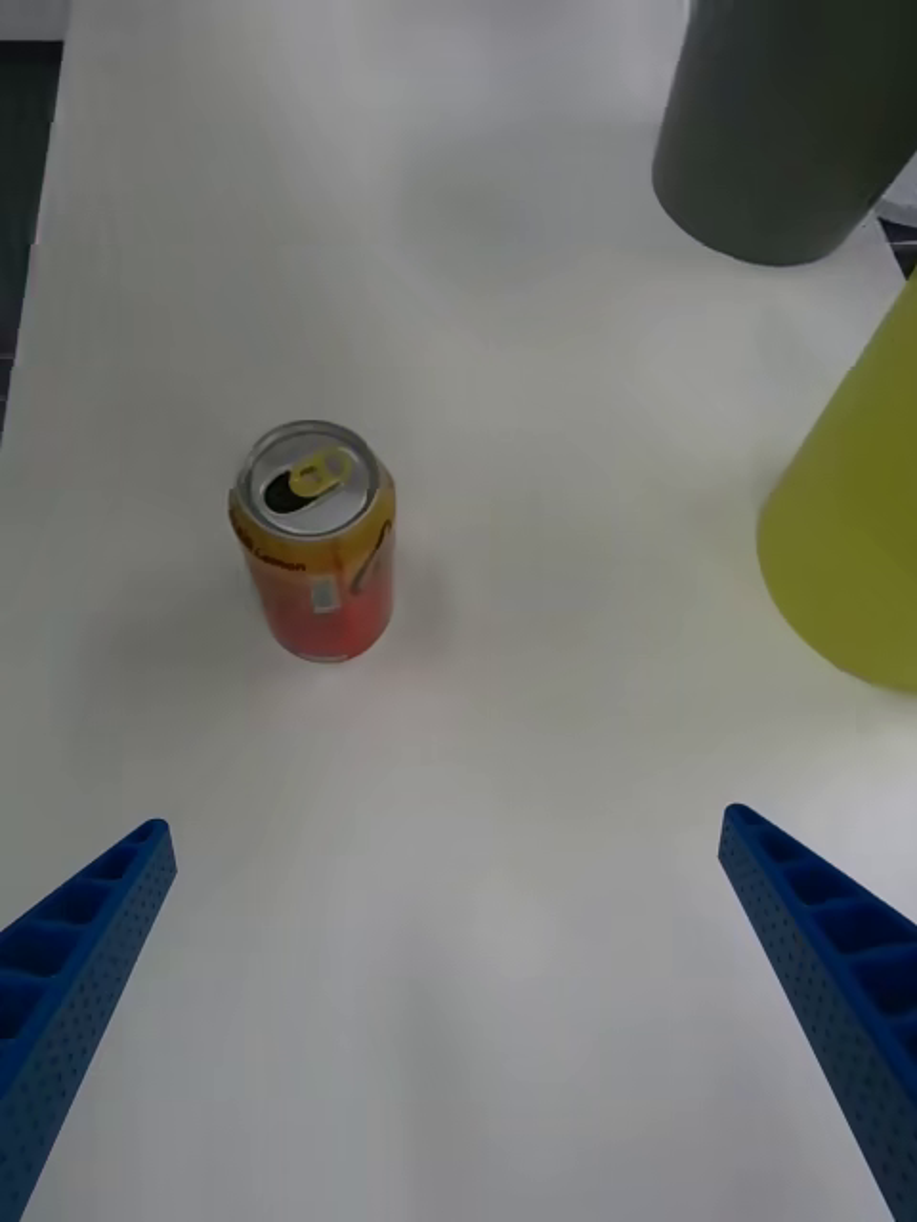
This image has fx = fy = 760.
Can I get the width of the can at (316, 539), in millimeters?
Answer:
61mm
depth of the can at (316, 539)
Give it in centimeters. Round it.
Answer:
28cm
